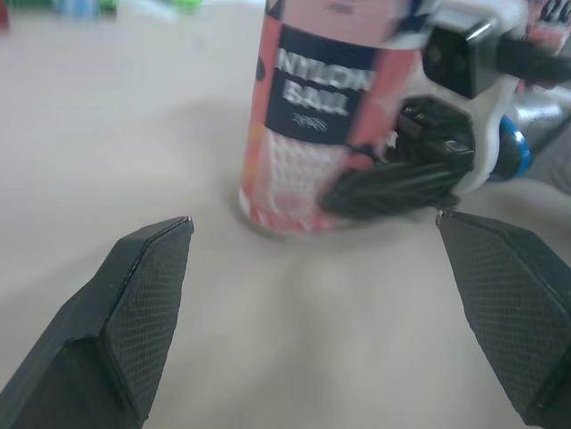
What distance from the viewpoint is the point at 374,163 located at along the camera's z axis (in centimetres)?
18.2

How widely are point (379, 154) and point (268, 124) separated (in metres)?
0.059

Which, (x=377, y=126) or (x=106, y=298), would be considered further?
(x=377, y=126)

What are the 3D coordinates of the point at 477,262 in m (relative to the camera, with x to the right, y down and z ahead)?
(0.045, 0.011, 0.082)

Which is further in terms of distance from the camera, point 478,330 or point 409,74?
point 409,74

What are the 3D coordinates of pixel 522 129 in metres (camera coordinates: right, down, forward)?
(0.154, -0.055, 0.227)

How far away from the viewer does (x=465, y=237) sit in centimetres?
8.6

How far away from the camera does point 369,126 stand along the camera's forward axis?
16.1 centimetres

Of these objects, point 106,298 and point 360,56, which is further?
point 360,56

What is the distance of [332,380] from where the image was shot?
136 mm

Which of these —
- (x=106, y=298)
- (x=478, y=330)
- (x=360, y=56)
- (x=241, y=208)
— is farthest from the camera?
(x=241, y=208)

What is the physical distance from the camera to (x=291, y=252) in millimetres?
192

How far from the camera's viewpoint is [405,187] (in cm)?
18.5

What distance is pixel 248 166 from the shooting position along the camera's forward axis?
7.39 inches

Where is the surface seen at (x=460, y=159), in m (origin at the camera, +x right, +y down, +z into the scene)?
(0.097, -0.031, 0.194)

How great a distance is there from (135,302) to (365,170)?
0.138 meters

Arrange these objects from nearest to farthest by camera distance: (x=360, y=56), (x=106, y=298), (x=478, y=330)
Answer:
1. (x=106, y=298)
2. (x=478, y=330)
3. (x=360, y=56)

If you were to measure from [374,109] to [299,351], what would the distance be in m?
0.108

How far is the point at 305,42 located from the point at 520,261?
0.363 feet

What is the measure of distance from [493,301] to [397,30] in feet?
0.350

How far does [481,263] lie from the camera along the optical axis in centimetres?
8.0

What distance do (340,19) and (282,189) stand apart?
8.1 cm

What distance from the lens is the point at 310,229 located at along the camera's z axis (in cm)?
19.8
